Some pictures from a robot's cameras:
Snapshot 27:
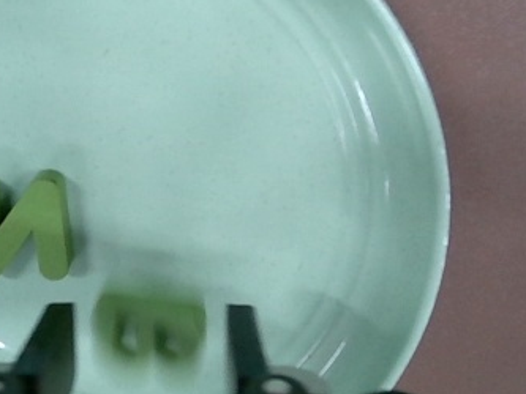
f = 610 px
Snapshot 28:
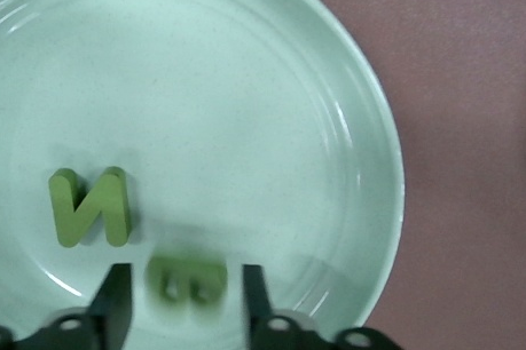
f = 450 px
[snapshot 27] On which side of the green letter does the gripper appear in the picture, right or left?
right
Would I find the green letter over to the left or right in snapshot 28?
left
